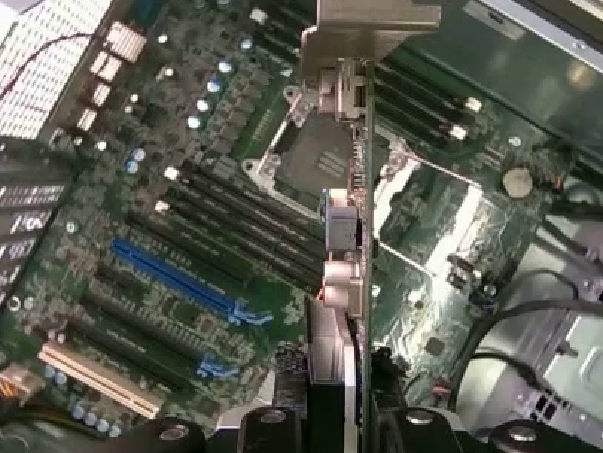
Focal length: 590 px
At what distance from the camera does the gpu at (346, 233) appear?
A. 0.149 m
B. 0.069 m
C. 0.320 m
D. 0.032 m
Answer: A
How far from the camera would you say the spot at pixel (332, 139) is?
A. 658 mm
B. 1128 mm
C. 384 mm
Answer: C
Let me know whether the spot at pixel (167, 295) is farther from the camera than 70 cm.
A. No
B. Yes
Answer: A
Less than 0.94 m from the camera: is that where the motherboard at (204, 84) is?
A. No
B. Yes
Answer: B
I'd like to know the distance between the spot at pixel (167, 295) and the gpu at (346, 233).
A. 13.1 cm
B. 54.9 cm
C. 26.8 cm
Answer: C
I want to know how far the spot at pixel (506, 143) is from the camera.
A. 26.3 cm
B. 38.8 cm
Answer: B
